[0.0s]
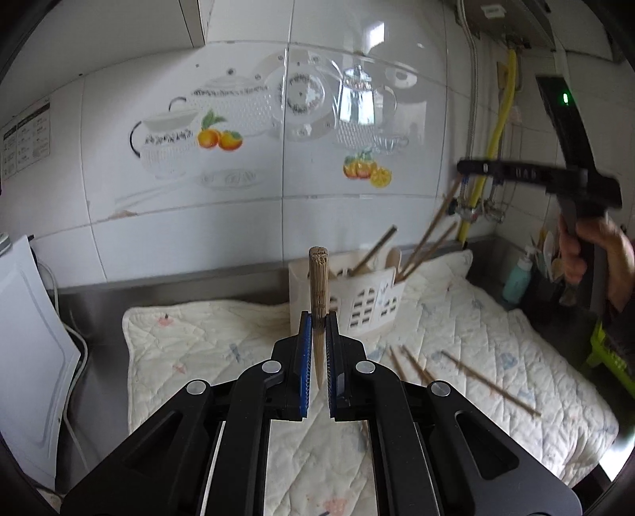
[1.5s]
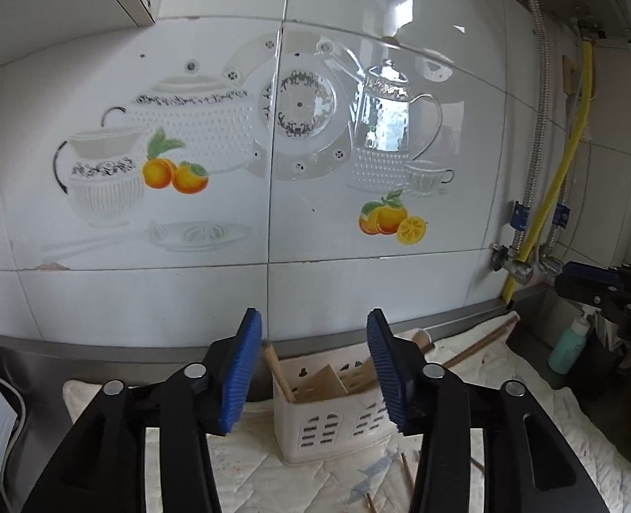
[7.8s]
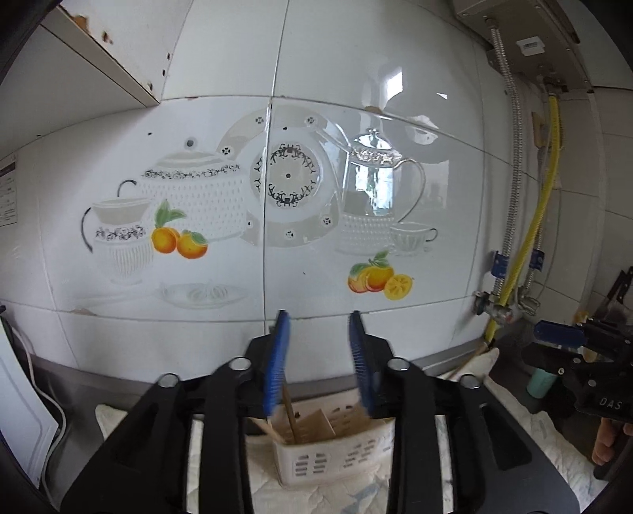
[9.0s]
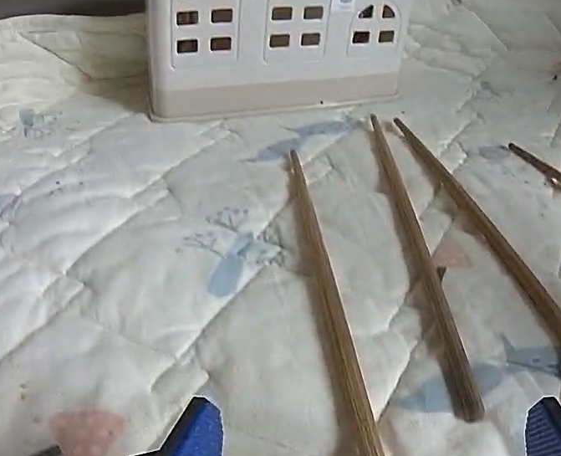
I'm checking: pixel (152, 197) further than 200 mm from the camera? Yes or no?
Yes.

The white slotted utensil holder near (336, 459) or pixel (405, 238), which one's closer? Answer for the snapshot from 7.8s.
Closer: the white slotted utensil holder near (336, 459)

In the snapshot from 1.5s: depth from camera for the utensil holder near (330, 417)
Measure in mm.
252 mm.

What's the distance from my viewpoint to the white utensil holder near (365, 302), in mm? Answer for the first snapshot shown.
356 mm or so.

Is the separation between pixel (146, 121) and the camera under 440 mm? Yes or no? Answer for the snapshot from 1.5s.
Yes.

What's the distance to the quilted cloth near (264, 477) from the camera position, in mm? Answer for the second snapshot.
Maybe 264 mm.

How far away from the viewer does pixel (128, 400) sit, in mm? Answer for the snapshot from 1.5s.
About 64 mm.

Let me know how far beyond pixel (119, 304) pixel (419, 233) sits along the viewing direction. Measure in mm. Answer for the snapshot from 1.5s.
Pixel (419, 233) is 83 mm farther back.

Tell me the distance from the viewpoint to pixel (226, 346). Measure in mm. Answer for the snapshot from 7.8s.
273 mm, roughly.

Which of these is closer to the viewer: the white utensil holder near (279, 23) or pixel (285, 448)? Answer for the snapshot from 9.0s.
That's pixel (285, 448).

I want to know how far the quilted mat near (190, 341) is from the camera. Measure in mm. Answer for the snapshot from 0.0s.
The camera is 355 mm from the quilted mat near (190, 341).

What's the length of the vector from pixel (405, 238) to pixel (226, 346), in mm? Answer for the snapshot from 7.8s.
About 266 mm, straight-line.

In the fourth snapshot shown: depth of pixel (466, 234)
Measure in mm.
Looks like 250 mm.

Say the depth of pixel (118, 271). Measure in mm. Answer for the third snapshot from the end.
The depth is 254 mm.

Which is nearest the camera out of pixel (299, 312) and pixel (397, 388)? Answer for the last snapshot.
Pixel (397, 388) is the nearer one.

